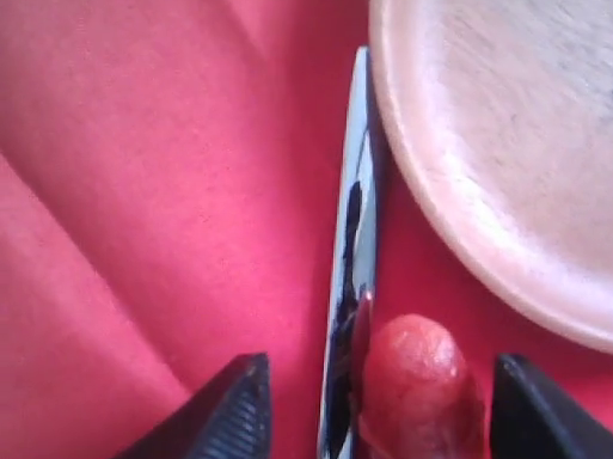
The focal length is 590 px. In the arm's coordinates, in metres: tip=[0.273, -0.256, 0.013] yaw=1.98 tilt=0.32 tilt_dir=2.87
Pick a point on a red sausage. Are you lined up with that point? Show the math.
Red sausage: at (421, 421)
Where the gripper would land: (388, 396)
Offset right in the image ≈ 0.006 m
Offset up in the image ≈ -0.004 m
Image right, in the arm's axes = (cos(yaw), sin(yaw)) = (cos(1.98), sin(1.98)) = (-0.398, 0.917)
Image up, in the arm's axes = (-sin(yaw), cos(yaw)) = (-0.917, -0.398)
Move = offset right × image right + offset up × image up = 0.006 × (-0.398, 0.917) + (-0.004) × (-0.917, -0.398) = (0.001, 0.007) m
Target = tip + move = (0.273, -0.256) + (0.001, 0.007) = (0.274, -0.249) m
Length of the move = √(0.001² + 0.007²) = 0.007 m
Lined up (within 0.02 m)? 0.007 < 0.02, so yes
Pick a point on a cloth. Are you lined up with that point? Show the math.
Cloth: at (173, 108)
Where the gripper would land: (388, 396)
Offset right in the image ≈ -0.042 m
Offset up in the image ≈ 0.060 m
Image right, in the arm's axes = (cos(yaw), sin(yaw)) = (cos(1.98), sin(1.98)) = (-0.398, 0.917)
Image up, in the arm's axes = (-sin(yaw), cos(yaw)) = (-0.917, -0.398)
Move = offset right × image right + offset up × image up = -0.042 × (-0.398, 0.917) + 0.060 × (-0.917, -0.398) = (-0.038, -0.062) m
Target = tip + move = (0.273, -0.256) + (-0.038, -0.062) = (0.235, -0.318) m
Length of the move = √((-0.038)² + (-0.062)²) = 0.073 m
Lined up (within 0.02 m)? 0.073 ≥ 0.02, so no
